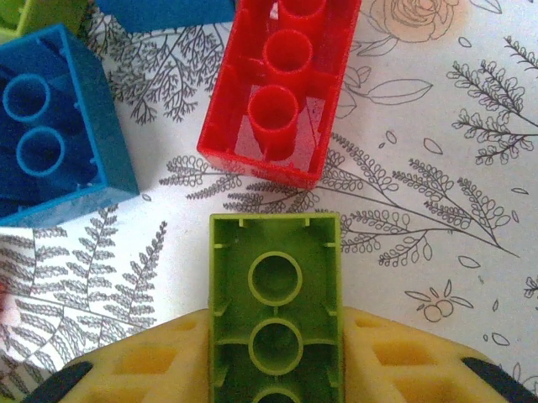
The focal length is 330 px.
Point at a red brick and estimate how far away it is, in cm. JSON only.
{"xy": [282, 91], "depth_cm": 8.4}
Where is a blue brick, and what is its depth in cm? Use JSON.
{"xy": [55, 134], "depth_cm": 8.7}
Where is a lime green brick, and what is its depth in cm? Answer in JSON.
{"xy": [276, 278], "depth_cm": 8.8}
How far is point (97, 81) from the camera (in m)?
0.098
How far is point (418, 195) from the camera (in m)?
0.101
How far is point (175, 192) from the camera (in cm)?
10.5
